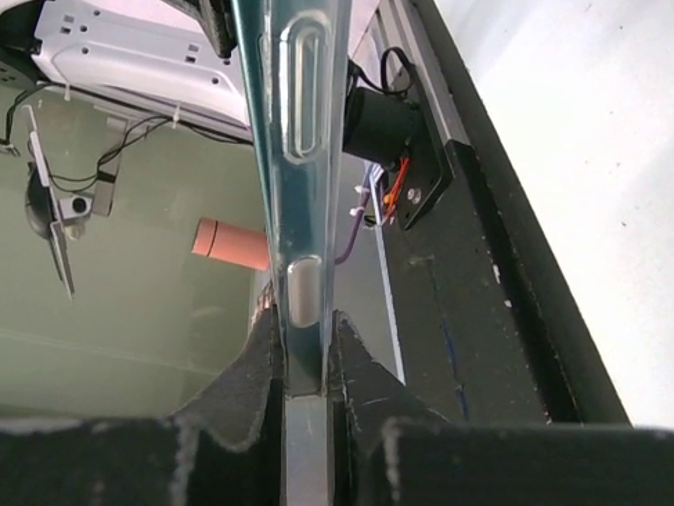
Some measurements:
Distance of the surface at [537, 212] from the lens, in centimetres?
33.7
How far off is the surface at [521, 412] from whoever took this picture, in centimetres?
30.1
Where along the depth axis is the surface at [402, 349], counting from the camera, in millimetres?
437
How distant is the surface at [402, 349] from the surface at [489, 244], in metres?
0.118
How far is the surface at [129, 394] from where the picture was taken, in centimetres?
173.4
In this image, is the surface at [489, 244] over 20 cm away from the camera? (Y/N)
Y
